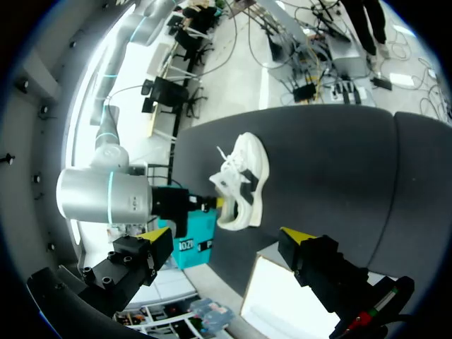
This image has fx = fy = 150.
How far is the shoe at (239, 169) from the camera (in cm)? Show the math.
True size ≈ 27.9 cm
Endpoints: (230, 230), (246, 133)
Apparent size = √((246 − 230)² + (230 − 133)²) = 98 px
Distance from the camera = focal length × true size ÷ apparent size = 150 × 27.9 ÷ 98 = 42.7 cm
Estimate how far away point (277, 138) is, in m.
0.398
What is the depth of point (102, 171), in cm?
19.8
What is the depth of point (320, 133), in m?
0.297
